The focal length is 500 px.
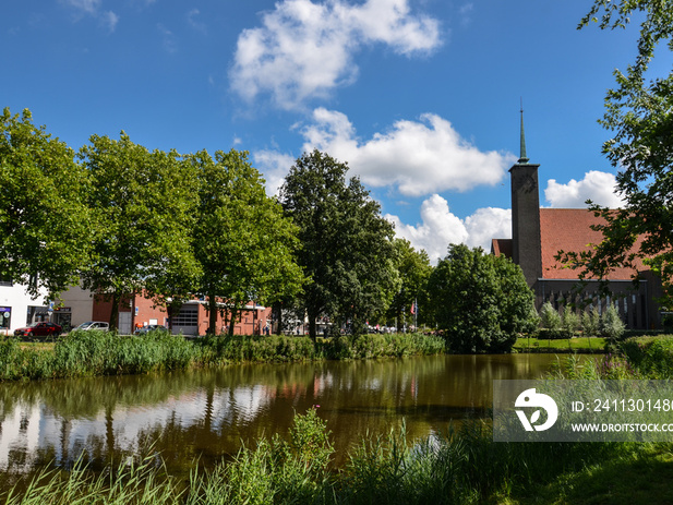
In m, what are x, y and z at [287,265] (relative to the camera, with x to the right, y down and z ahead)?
(-3.03, 0.81, 30.97)

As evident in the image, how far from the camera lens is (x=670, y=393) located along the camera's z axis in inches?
368

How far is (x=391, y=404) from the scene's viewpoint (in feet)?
54.1

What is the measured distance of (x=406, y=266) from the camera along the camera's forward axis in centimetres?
5985

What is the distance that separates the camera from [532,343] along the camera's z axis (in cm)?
5321

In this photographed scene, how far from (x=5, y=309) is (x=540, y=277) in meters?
64.7

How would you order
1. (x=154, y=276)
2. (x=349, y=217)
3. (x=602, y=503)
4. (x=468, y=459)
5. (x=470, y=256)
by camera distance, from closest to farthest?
(x=602, y=503)
(x=468, y=459)
(x=154, y=276)
(x=349, y=217)
(x=470, y=256)

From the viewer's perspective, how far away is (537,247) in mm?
73324

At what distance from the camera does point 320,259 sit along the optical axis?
3620 cm

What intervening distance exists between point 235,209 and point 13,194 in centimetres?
1225

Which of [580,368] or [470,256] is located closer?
[580,368]

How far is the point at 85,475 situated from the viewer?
8.52 metres

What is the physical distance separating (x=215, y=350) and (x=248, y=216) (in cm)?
819

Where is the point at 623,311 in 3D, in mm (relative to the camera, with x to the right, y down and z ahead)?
(40125, 8247, 71933)

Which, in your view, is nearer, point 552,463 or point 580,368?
point 552,463

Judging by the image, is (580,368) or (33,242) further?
(33,242)

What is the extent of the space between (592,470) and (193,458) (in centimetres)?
684

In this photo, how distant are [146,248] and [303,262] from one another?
1299 centimetres

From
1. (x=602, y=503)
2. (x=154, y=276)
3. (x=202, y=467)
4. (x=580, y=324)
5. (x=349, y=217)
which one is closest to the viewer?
(x=602, y=503)

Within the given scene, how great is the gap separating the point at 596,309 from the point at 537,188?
1920cm

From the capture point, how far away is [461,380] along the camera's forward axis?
24.3 metres

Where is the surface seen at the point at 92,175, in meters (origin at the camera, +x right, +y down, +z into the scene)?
(-12.68, -4.02, 25.78)

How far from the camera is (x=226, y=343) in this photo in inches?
1129
